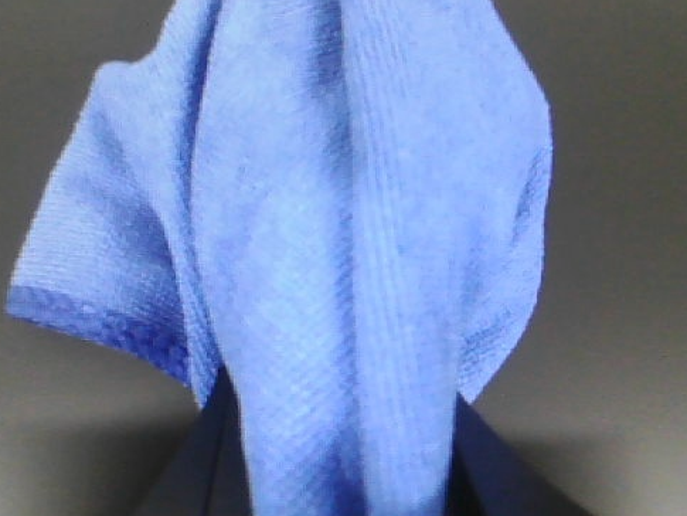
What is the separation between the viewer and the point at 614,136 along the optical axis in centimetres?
15.5

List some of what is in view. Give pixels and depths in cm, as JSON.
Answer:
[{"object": "blue cloth", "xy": [330, 231], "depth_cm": 9.5}]

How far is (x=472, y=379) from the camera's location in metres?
0.133

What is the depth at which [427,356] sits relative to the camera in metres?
0.089

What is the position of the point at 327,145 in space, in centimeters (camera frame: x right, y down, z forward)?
(-0.2, -1.6, 10.1)

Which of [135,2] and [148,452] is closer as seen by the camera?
[148,452]

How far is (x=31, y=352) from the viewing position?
14.1 cm

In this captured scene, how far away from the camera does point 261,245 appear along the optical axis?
0.097 meters

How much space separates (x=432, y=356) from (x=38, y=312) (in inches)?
2.92

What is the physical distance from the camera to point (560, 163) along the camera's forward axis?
154 millimetres

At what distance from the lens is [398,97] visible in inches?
3.94

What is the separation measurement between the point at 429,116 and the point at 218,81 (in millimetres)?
34

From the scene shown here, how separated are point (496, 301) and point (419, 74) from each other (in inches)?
2.08

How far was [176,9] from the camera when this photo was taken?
0.117 metres

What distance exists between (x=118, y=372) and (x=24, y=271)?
28mm

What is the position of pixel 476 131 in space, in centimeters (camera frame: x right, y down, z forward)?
(2.1, -2.0, 11.2)

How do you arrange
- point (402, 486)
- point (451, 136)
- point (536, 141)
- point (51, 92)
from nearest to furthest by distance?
point (402, 486) < point (451, 136) < point (536, 141) < point (51, 92)

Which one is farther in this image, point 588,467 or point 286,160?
point 588,467
